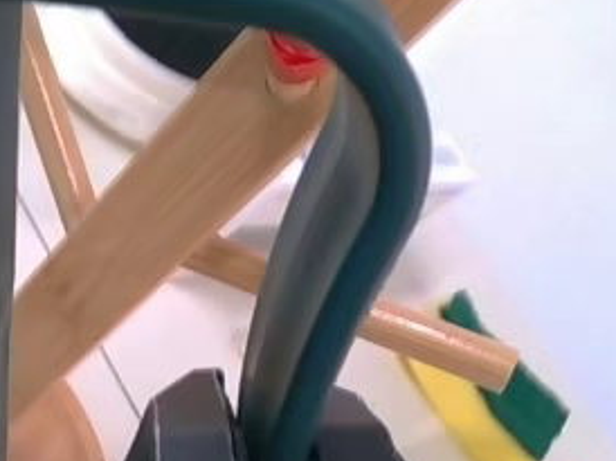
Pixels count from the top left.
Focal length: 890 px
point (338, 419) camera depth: 3 in
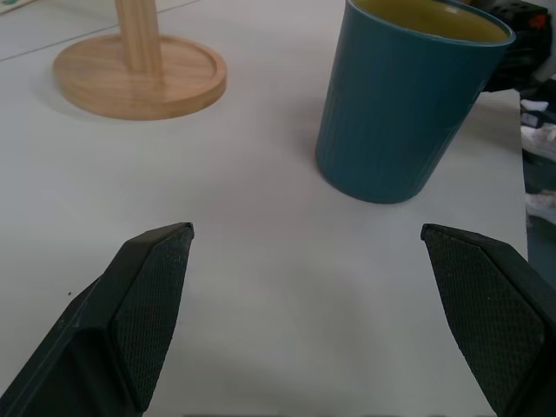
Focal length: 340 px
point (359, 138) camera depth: 7 in
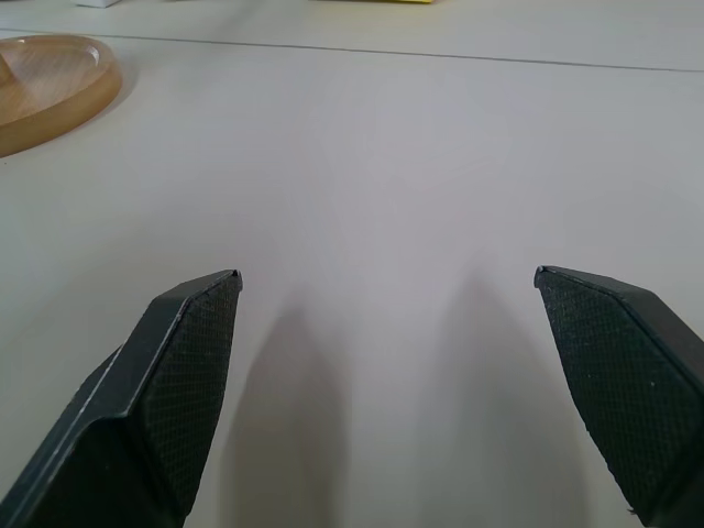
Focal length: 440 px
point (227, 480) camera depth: 4 in
